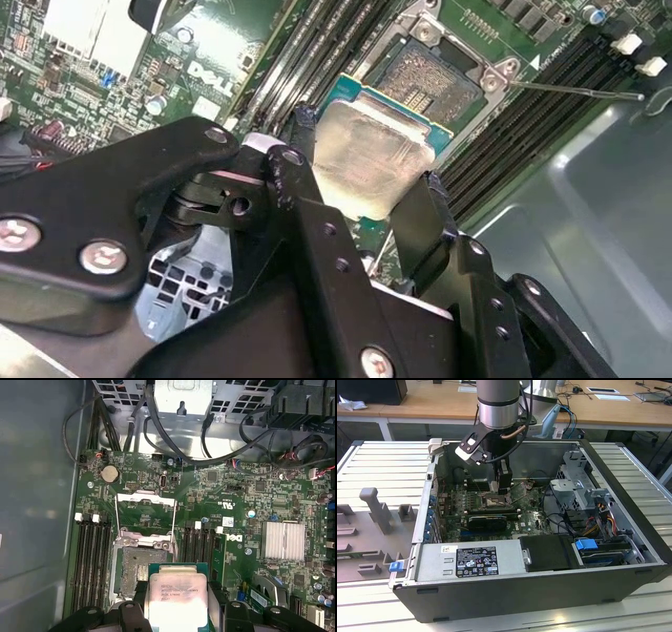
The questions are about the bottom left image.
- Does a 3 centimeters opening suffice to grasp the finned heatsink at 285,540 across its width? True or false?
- false
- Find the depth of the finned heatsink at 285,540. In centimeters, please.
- about 23.3 centimeters
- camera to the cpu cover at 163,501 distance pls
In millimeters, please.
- about 249 millimeters
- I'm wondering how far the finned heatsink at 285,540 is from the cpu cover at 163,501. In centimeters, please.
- about 14.6 centimeters
